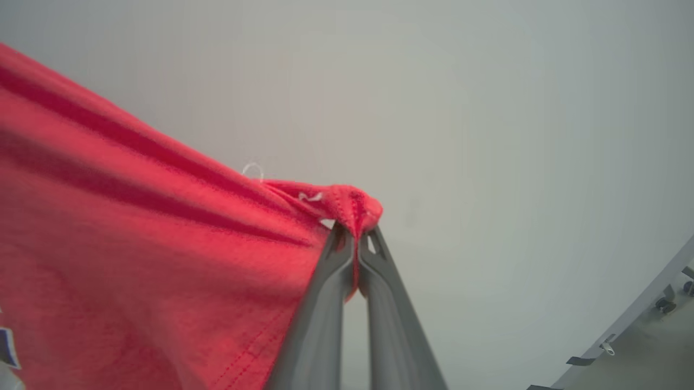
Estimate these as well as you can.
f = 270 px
Let me know the depth of point (296, 116).

14.4 inches

For this image, determine the depth of point (231, 34).

13.4 inches

What depth would a depth sensor at the camera report for point (256, 51)?

13.4 inches

Who's closer to the camera, point (576, 239) or point (556, 122)?

Point (556, 122)

What's the 3D distance point (576, 239) to point (296, 116)?

17.8 inches

Distance from camera to point (545, 49): does it exceed 6 inches? Write 1 for yes and 0 for no.

1

